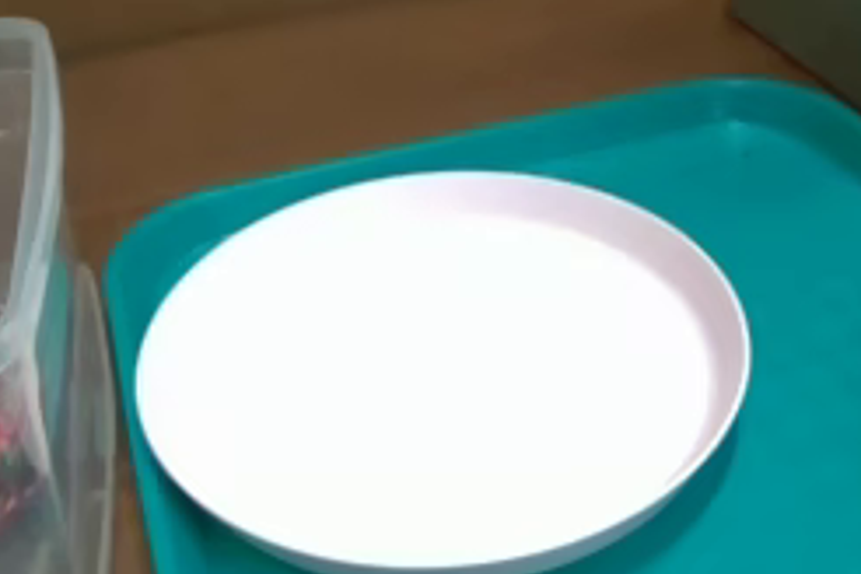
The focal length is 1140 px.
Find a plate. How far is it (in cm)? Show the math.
Location: (439, 379)
Endpoints: (138, 379), (747, 379)
Size in pixels = 747 - 138 = 609 px
Physical size ≈ 18.2 cm
Distance = focal length * physical size / size in pixels = 1140 * 18.2 / 609 = 34.1 cm
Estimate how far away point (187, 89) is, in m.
0.551
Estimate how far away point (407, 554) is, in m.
0.304
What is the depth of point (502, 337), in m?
0.375
